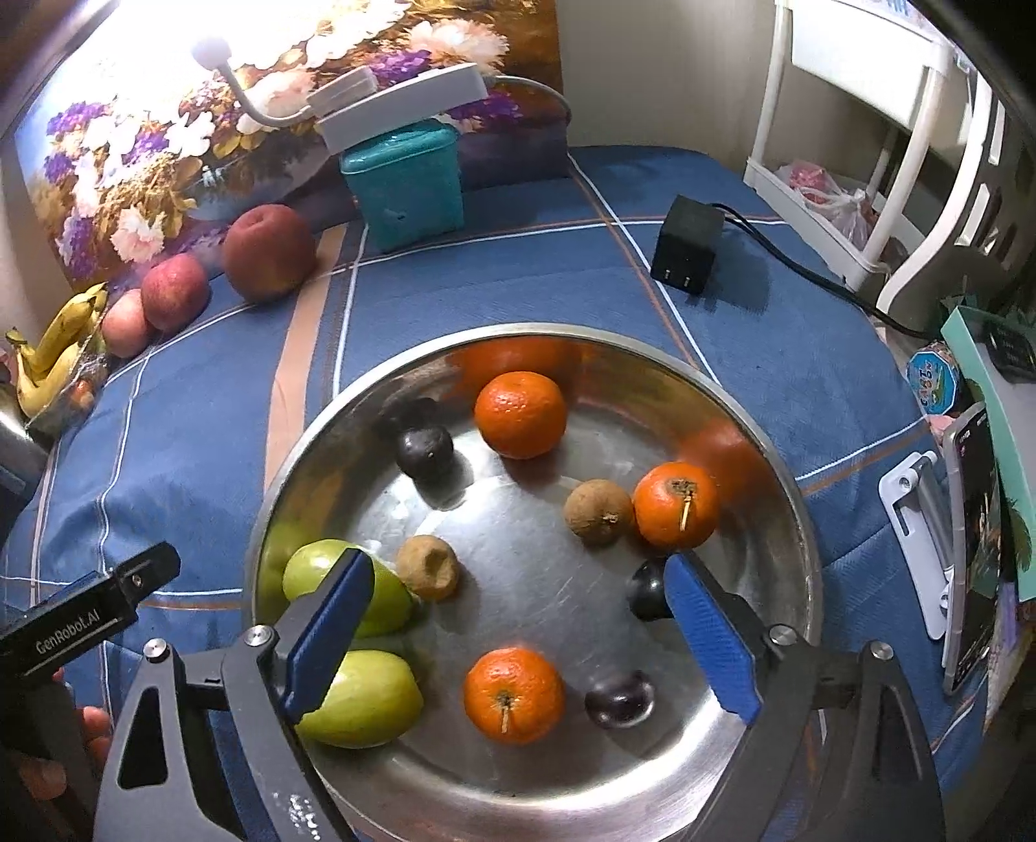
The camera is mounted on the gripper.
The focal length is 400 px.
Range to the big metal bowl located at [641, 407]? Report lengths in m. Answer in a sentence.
From the lens, the big metal bowl located at [641, 407] is about 0.176 meters away.
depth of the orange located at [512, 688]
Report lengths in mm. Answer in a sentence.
The orange located at [512, 688] sits 115 millimeters from the camera.
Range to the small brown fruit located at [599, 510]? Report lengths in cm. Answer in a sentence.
The depth of the small brown fruit located at [599, 510] is 14.8 centimeters.
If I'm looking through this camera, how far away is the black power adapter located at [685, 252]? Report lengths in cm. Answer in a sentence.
The black power adapter located at [685, 252] has a depth from the camera of 20.4 centimeters.
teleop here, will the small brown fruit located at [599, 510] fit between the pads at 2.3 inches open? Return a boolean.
true
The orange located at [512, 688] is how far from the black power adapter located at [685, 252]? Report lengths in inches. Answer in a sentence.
Measured in 3D, the distance from the black power adapter located at [685, 252] to the orange located at [512, 688] is 9.4 inches.
